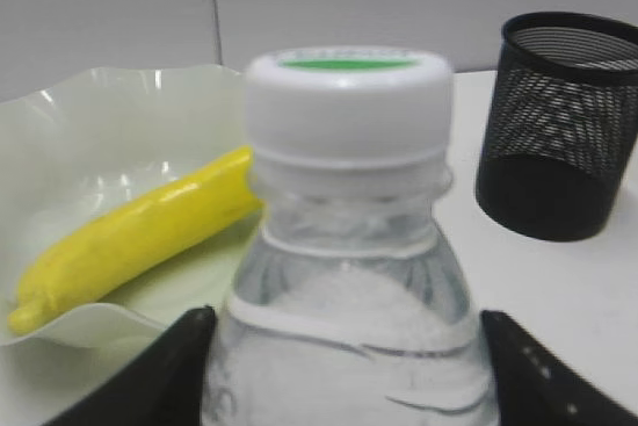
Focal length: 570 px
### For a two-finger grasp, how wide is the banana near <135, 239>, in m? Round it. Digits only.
0.03

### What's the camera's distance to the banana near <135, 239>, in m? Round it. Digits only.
0.26

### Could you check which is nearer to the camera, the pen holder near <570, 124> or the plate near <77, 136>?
pen holder

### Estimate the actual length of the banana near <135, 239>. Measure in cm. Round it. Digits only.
11

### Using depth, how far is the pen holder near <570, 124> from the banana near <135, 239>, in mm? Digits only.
217

